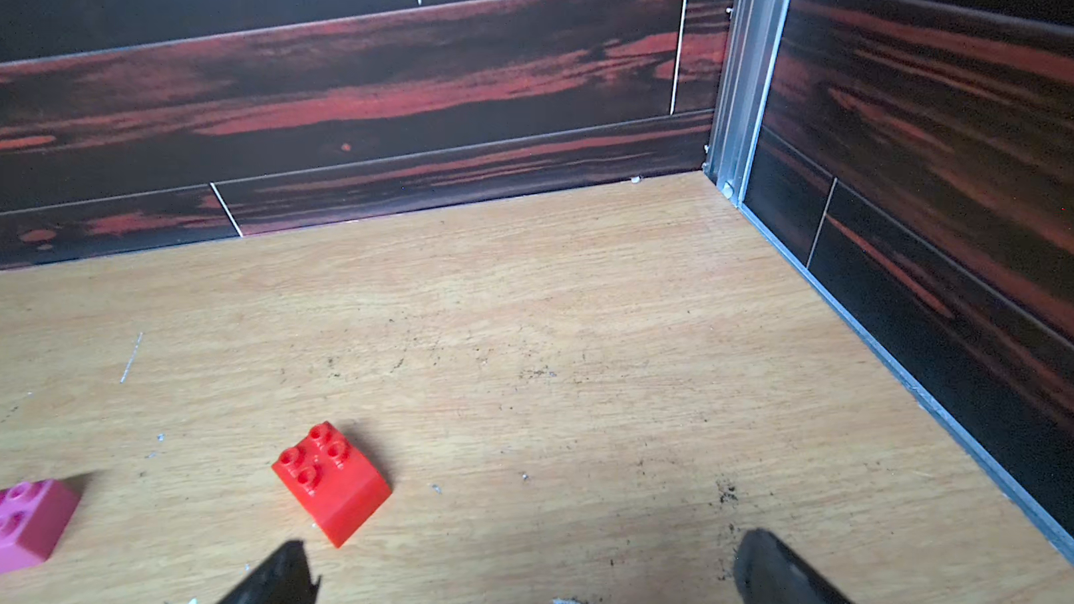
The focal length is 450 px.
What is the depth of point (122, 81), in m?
0.376
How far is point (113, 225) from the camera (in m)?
0.451
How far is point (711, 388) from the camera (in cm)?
25.6
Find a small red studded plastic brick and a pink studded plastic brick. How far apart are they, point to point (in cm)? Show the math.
Small red studded plastic brick: pixel (330, 480), depth ≈ 21.0 cm
Pink studded plastic brick: pixel (8, 528), depth ≈ 20.6 cm
Gap in the image plane ≈ 14.8 cm
Depth gap = 21.0 - 20.6 = 0.4 cm
Total distance = sqrt(gap in the image plane^2 + depth gap^2) = sqrt(14.8^2 + 0.4^2) = 14.8 cm
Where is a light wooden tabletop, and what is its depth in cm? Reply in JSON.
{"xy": [595, 323], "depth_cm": 30.4}
